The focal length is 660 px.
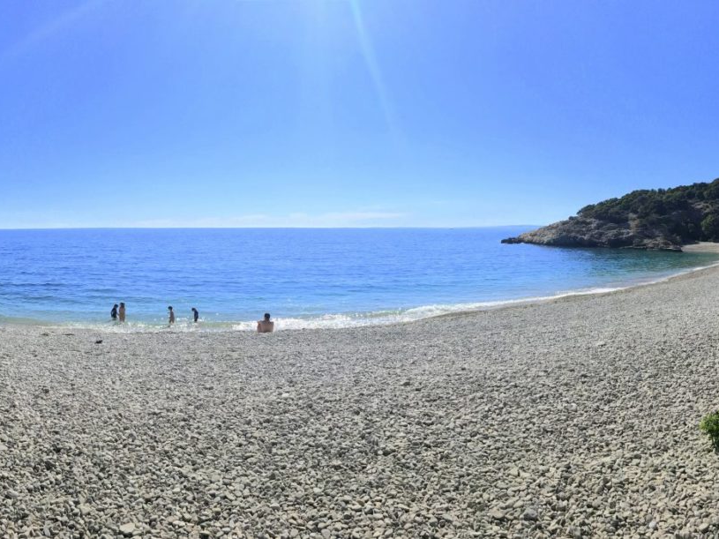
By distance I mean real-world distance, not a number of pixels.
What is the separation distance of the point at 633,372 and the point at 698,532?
21.2 ft

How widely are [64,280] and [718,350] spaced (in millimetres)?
41157

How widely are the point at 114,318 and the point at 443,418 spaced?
61.8ft

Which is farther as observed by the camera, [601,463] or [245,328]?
[245,328]

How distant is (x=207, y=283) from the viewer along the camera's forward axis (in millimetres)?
47604

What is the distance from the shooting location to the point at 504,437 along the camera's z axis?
32.1 feet

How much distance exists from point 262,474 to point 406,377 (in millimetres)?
5773

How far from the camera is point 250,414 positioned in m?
10.4

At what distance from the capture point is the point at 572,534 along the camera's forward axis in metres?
7.16

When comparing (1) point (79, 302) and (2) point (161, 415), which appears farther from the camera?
(1) point (79, 302)

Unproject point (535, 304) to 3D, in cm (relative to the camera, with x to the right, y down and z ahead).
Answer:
(725, 158, 3273)

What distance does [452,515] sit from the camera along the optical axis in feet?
24.3

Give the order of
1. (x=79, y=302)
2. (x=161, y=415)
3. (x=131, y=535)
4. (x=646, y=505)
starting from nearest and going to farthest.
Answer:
1. (x=131, y=535)
2. (x=646, y=505)
3. (x=161, y=415)
4. (x=79, y=302)

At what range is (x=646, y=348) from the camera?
51.5ft

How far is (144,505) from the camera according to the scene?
271 inches

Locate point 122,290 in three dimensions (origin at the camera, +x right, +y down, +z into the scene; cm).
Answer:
(-1518, 135, 3971)

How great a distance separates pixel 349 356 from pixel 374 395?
167 inches

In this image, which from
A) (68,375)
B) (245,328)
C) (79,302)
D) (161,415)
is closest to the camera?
(161,415)

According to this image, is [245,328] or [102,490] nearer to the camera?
[102,490]

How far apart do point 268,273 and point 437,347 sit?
137ft

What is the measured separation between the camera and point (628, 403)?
1144 cm

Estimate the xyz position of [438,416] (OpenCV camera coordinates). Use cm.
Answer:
(103, 223, 1067)

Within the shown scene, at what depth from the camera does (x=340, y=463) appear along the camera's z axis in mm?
8542
